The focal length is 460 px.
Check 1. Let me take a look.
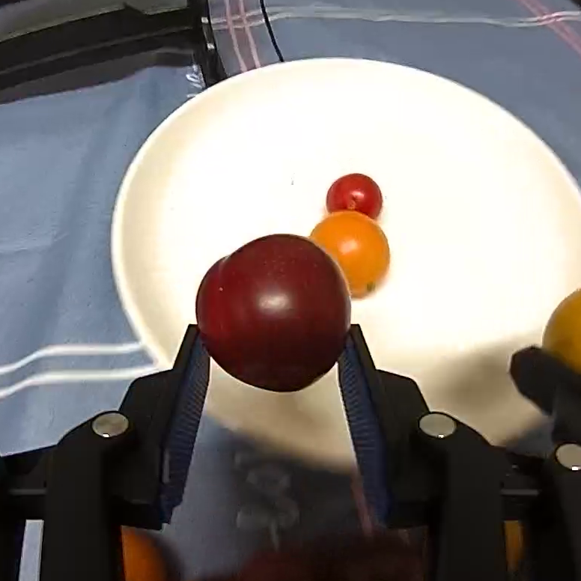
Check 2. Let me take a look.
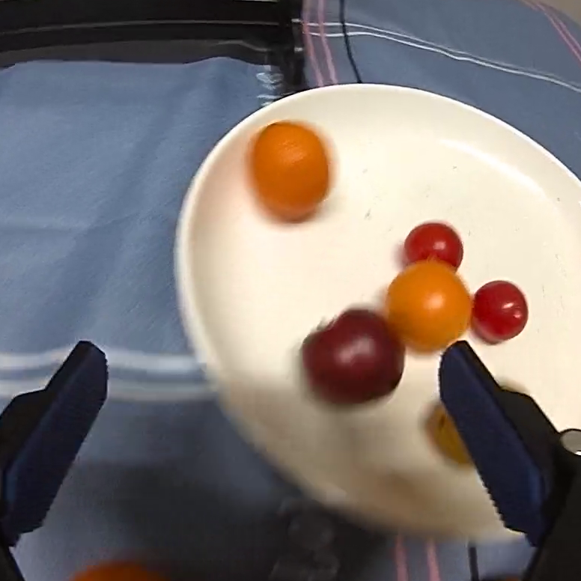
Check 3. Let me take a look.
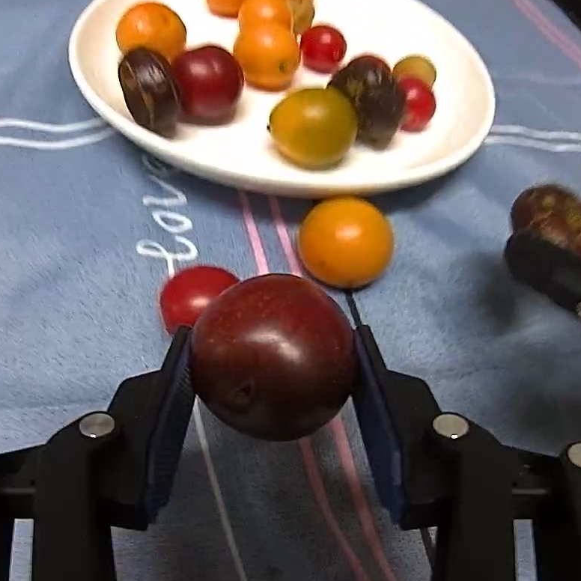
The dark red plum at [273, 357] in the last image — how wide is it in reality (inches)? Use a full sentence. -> Width-wise, the dark red plum at [273, 357] in the last image comes in at 1.6 inches.
